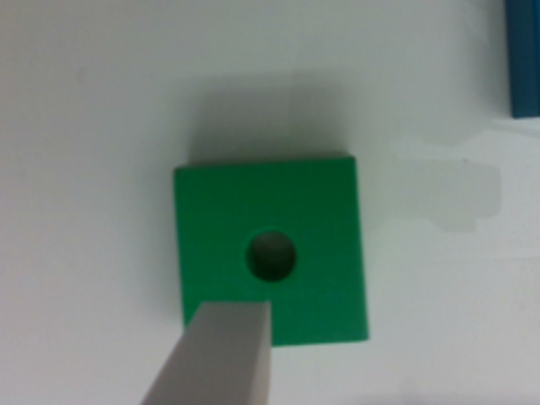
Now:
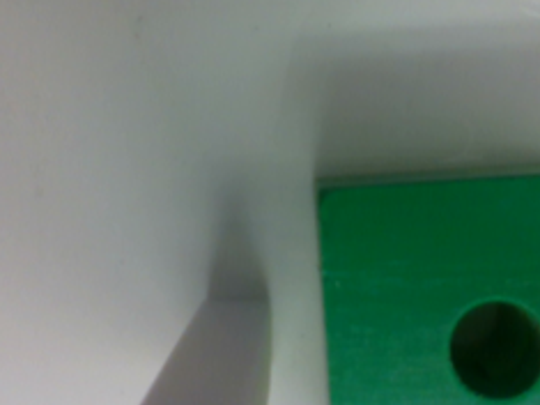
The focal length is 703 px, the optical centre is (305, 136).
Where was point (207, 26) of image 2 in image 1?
[123, 71]
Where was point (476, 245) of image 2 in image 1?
[259, 198]
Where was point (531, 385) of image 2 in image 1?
[288, 274]
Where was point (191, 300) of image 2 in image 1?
[114, 234]
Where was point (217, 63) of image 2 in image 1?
[129, 93]
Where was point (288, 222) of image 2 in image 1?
[172, 188]
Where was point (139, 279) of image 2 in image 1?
[83, 222]
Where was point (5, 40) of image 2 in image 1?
[3, 79]
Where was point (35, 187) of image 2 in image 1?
[21, 167]
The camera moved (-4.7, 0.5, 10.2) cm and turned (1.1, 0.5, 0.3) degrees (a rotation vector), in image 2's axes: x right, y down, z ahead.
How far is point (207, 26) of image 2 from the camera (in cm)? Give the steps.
Same point in image 1: (123, 71)
Lens distortion: small
Corrected for the turn = (123, 71) rotated by (-1.1, -0.5, -0.3) degrees = (116, 85)
Shift in x = 116 - 207 = -91 px
Pixels from centre = 116 - 305 = -189 px
Depth = (focal length × move right - pixels from centre × move ahead) / shift = (703 × (-4.7) - (-189) × 10.2) / (-91) = (-3304.1 - (-1927.8)) / (-91) = -1376.3 / (-91) = 15.1 cm
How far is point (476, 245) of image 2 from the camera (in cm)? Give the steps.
Same point in image 1: (259, 198)
Lens distortion: small
Corrected for the turn = (259, 198) rotated by (-1.1, -0.5, -0.3) degrees = (253, 212)
Shift in x = 253 - 476 = -223 px
Pixels from centre = 253 - 305 = -52 px
Depth = (focal length × move right - pixels from centre × move ahead) / shift = (703 × (-4.7) - (-52) × 10.2) / (-223) = (-3304.1 - (-530.4)) / (-223) = -2773.7 / (-223) = 12.4 cm
